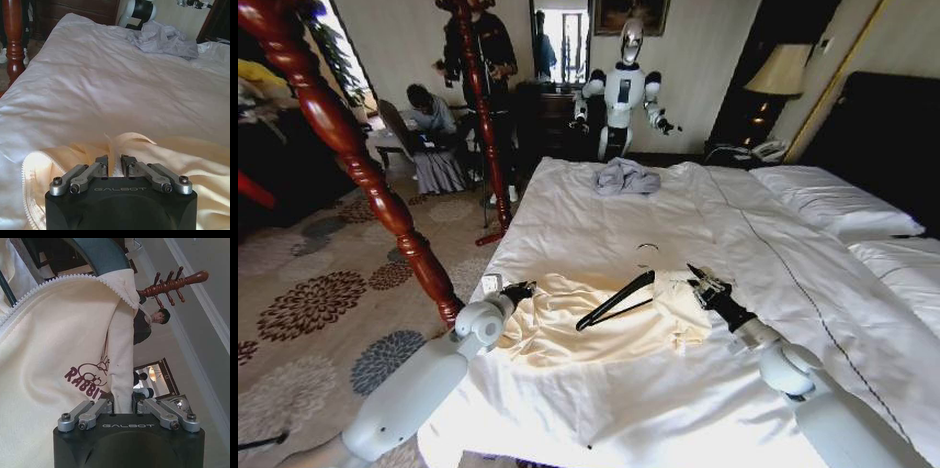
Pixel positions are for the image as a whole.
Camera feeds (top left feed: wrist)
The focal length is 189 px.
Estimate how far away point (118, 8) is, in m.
2.667
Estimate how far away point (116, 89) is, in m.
0.572
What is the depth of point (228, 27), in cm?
309.5
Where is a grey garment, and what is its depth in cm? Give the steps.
Position in the image: (163, 40)
Edge pixels: (129, 33), (195, 42)
Span in pixels = √((195 − 129)² + (42 − 33)²) = 67 px
Actual span ≈ 40.0 cm
Depth = focal length × actual span ÷ span in pixels = 189 × 40.0 ÷ 67 = 112.8 cm
